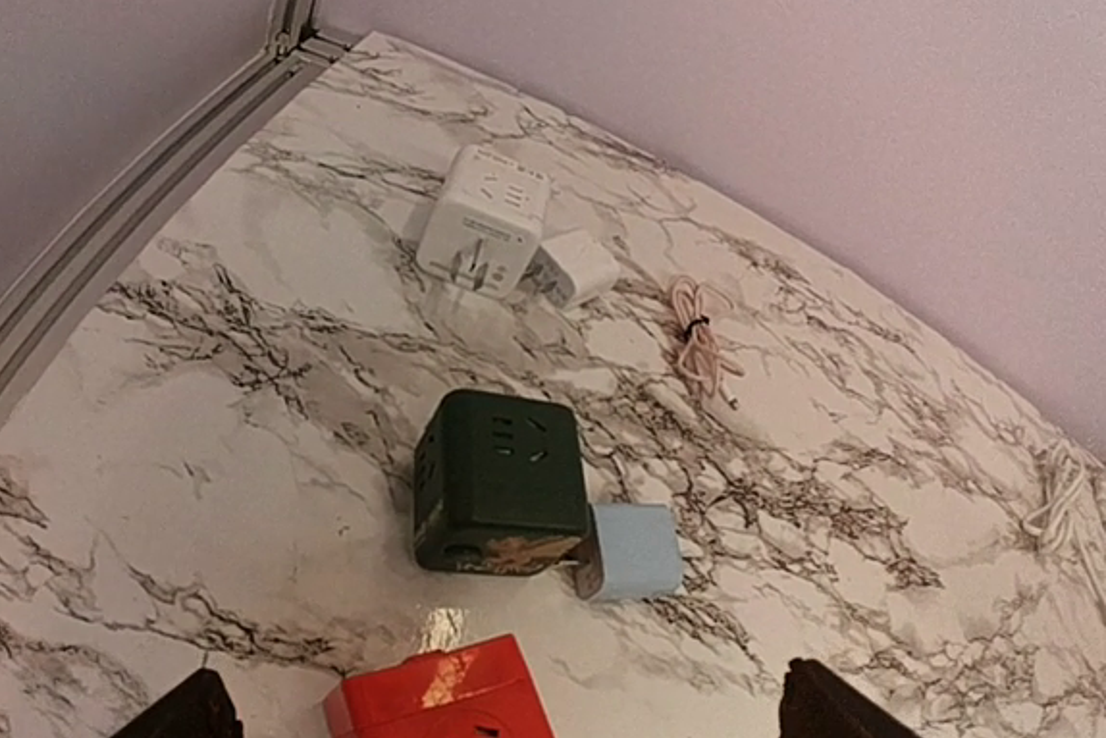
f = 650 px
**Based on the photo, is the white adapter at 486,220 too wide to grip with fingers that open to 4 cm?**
Yes

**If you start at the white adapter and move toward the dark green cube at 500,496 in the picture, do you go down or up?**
down

